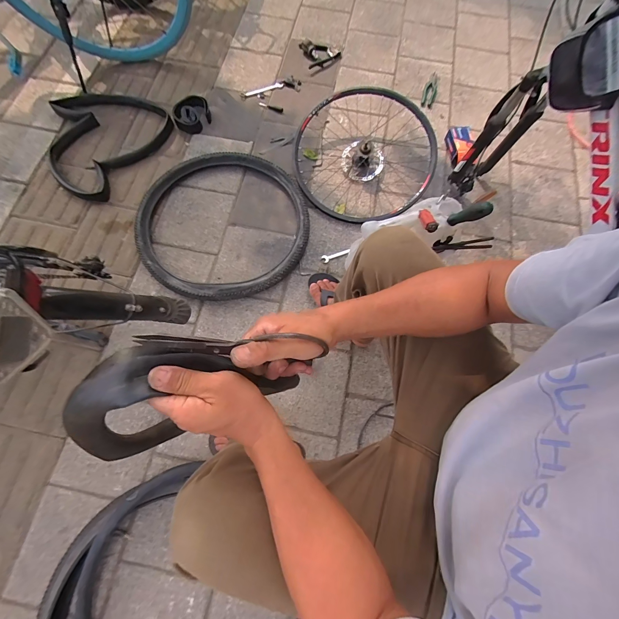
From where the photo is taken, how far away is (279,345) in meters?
0.32

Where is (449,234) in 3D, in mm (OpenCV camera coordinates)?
(333, -177, 706)

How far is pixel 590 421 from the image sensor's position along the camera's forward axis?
0.20 meters

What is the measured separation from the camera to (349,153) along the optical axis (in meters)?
1.09

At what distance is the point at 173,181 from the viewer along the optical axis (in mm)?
1055

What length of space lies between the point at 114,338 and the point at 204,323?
270 mm

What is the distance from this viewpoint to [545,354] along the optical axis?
29.6 cm

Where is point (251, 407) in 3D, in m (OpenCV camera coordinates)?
(-0.062, 0.106, 0.321)

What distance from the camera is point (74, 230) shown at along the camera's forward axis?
1013 mm

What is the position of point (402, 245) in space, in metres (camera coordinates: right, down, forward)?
(0.146, -0.101, 0.466)

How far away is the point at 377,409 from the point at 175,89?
1451 millimetres

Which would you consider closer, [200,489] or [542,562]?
[542,562]

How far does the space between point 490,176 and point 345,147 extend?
22.04 inches

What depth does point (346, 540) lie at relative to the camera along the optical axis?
298 millimetres

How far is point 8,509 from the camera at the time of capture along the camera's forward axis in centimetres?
75.0

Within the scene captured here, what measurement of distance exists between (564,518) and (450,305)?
233 mm

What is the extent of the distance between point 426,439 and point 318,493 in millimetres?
189

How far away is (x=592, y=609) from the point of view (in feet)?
0.51

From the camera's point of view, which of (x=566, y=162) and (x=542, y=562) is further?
(x=566, y=162)

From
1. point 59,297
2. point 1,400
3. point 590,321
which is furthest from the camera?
point 1,400

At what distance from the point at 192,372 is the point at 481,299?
356 mm

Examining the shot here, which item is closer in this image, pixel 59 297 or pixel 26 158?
pixel 59 297

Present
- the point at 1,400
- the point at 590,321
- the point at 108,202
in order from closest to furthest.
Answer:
the point at 590,321
the point at 1,400
the point at 108,202
